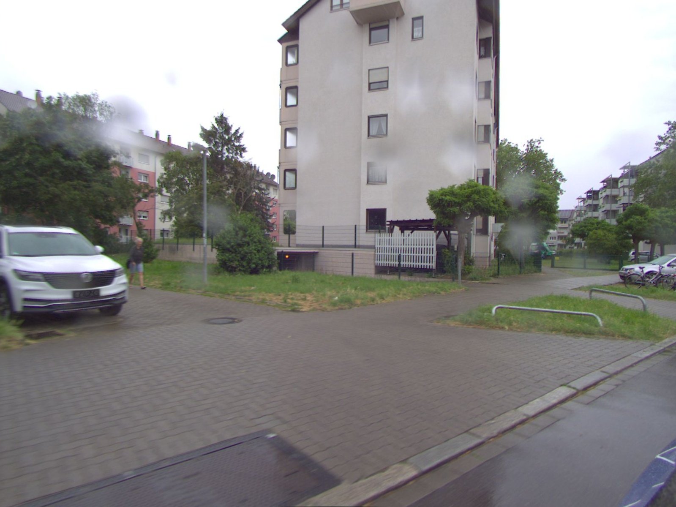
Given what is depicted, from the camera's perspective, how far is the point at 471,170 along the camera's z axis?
23.5 m

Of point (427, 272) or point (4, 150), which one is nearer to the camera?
point (427, 272)

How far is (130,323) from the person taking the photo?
25.5 feet

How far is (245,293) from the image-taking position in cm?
1188

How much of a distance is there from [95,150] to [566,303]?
37350 mm

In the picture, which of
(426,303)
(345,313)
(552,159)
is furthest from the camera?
(552,159)

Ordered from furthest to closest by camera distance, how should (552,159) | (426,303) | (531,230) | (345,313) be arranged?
(552,159) → (531,230) → (426,303) → (345,313)

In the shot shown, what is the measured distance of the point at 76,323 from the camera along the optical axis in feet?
24.7

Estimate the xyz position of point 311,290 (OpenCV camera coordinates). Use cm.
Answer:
(-78, 102, 1217)

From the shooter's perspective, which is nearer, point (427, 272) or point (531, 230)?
point (427, 272)

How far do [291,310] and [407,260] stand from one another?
37.4 feet

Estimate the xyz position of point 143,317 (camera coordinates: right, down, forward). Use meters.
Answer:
(-3.84, 1.21, 8.26)

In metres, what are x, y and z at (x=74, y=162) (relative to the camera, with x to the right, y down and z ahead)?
(-20.85, -6.99, 32.93)

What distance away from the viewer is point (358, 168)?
25.9m

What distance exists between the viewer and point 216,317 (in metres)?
8.09

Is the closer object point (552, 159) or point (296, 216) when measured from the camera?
point (296, 216)

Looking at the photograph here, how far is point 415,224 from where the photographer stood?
22.7m

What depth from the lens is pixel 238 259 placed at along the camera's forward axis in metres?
18.3

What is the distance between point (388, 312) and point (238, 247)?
10843 millimetres

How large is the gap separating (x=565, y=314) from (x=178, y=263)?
2165 cm

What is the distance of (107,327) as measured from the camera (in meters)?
7.34

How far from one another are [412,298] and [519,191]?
13.4 metres

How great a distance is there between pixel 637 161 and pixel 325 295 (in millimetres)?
72513
